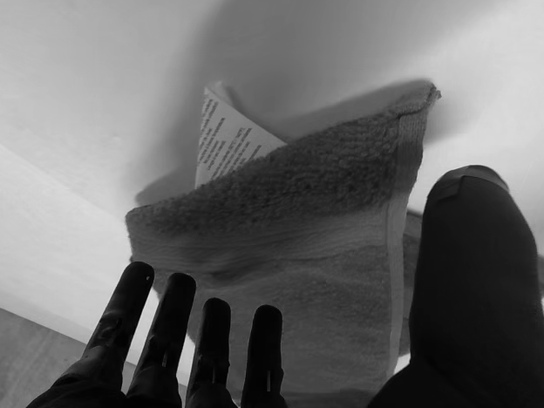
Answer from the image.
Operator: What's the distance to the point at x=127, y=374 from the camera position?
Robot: 28.1 inches
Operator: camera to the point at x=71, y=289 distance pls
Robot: 15.4 inches
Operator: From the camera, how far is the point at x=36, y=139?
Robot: 7.5 inches
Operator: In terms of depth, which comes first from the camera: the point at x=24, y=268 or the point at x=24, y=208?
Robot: the point at x=24, y=208
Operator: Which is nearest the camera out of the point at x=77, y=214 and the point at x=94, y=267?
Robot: the point at x=77, y=214
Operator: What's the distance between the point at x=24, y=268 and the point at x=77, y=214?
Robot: 7.5 inches
